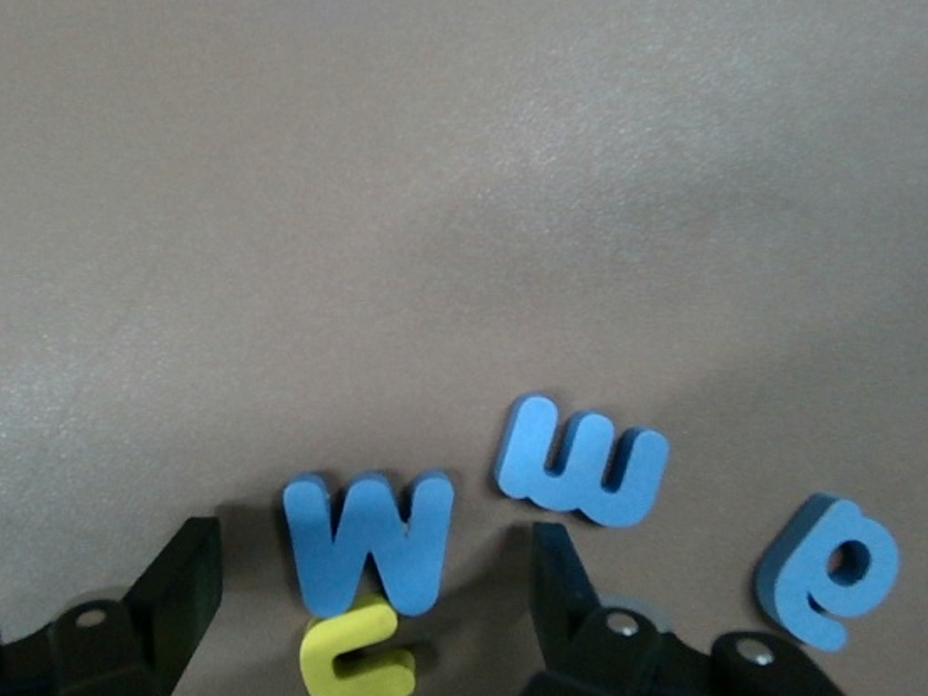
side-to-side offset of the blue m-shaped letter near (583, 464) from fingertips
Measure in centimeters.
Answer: I'd say 4.9 cm to the right.
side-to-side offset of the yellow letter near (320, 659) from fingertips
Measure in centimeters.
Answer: I'd say 1.1 cm to the left.
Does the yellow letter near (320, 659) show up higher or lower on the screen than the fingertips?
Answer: The yellow letter near (320, 659) is lower in the picture.
